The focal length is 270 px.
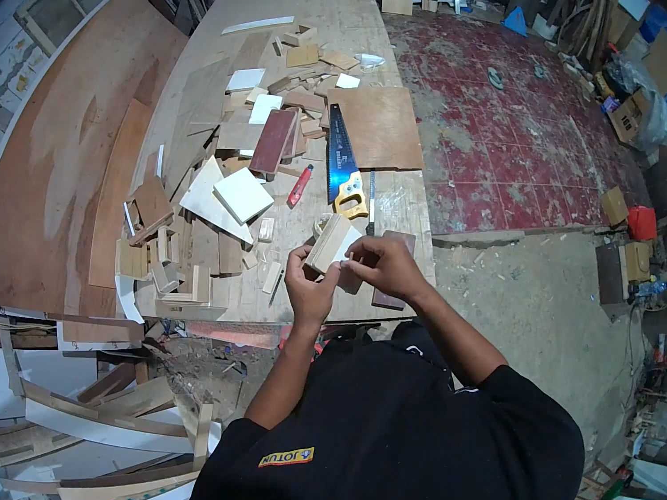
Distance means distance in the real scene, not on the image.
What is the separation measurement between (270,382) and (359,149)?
707mm

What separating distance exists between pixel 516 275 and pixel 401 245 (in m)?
1.467

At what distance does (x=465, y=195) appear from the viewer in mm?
1436

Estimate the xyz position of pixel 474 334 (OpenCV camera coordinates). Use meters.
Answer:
(0.229, 0.137, 0.386)

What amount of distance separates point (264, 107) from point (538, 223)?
1674mm

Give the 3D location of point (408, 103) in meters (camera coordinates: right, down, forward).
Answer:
(0.264, -0.524, 0.846)

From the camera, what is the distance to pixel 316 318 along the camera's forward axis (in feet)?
1.360

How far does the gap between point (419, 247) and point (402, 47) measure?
6.222 ft

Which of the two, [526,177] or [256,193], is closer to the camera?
[256,193]

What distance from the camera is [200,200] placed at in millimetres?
761

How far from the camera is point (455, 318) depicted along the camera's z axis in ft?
1.286

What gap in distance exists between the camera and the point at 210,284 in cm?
66.7

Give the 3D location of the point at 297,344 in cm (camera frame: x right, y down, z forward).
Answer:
(-5.6, 14.8, 41.1)

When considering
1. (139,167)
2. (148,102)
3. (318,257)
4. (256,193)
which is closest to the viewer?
(318,257)

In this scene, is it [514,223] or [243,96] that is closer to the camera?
[243,96]

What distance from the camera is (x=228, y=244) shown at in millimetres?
787

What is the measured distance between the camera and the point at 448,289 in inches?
57.23

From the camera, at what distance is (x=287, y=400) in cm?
39.0

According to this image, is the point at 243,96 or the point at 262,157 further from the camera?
the point at 243,96

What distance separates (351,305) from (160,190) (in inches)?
29.38

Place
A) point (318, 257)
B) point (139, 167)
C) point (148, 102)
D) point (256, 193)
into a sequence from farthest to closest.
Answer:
1. point (148, 102)
2. point (139, 167)
3. point (256, 193)
4. point (318, 257)

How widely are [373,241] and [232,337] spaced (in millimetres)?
661

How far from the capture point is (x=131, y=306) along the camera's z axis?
765 mm
